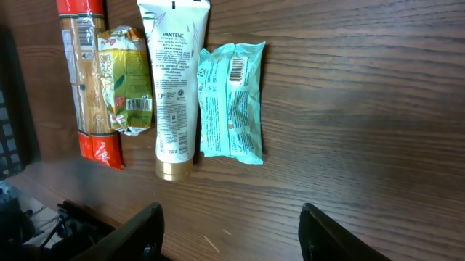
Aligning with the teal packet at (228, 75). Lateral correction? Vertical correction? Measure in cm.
left by 0.3, up by 2.3

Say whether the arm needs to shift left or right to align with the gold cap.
left

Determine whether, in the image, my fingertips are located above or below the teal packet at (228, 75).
below

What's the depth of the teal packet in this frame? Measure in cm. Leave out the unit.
23.6

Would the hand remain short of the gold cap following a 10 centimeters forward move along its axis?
yes

